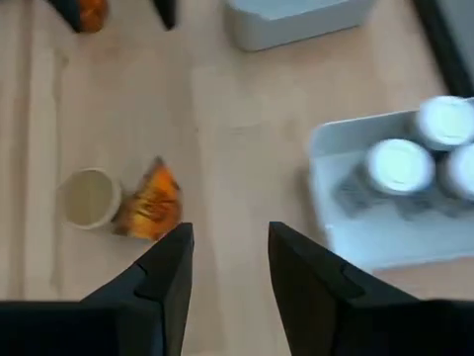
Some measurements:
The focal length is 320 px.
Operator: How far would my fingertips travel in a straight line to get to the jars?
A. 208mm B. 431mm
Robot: A. 208mm
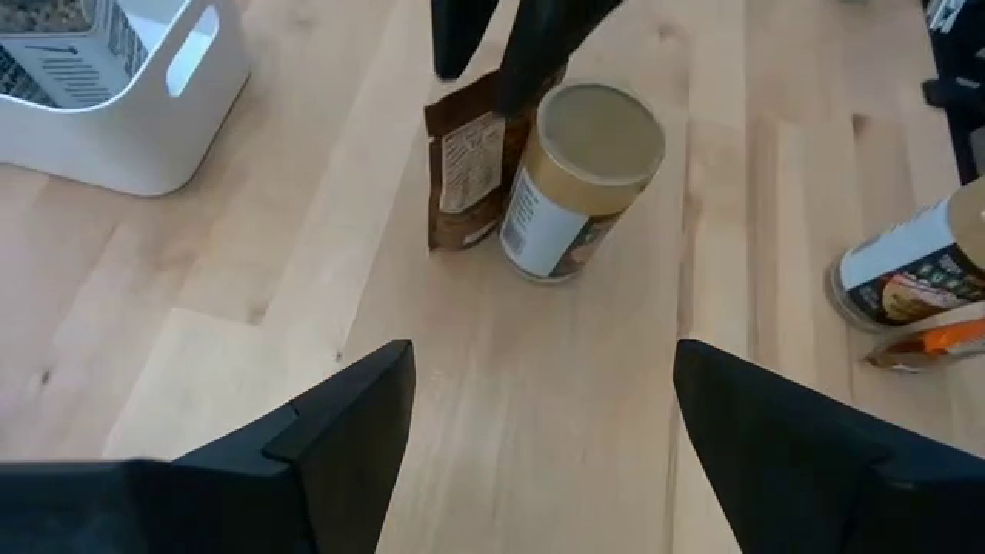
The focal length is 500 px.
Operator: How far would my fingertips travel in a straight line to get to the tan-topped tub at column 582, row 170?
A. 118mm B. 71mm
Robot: A. 118mm
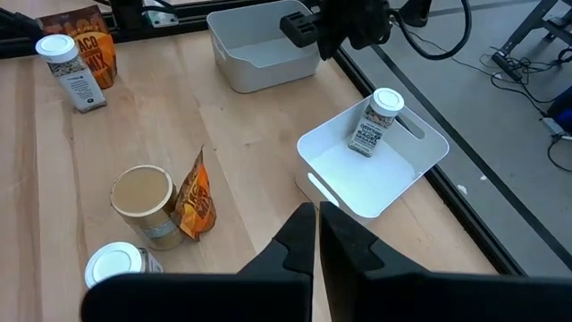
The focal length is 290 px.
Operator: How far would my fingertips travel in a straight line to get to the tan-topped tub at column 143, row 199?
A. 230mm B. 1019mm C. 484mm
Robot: A. 230mm
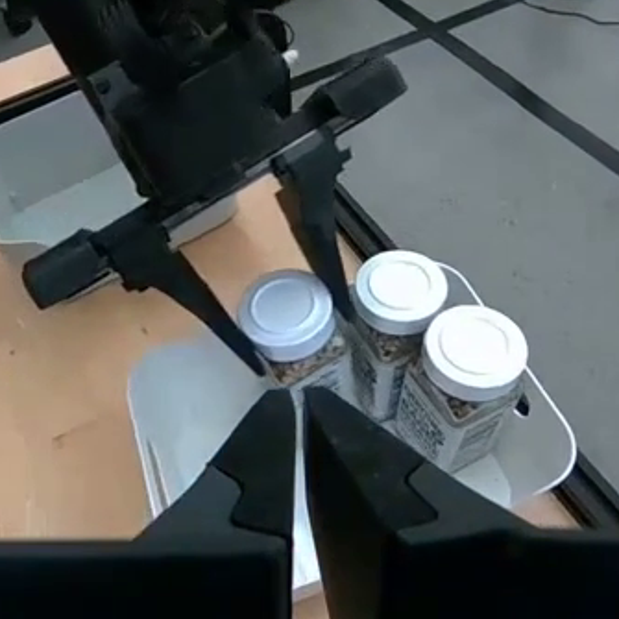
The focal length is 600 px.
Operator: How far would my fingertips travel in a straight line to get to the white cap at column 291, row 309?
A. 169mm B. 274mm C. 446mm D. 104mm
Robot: A. 169mm
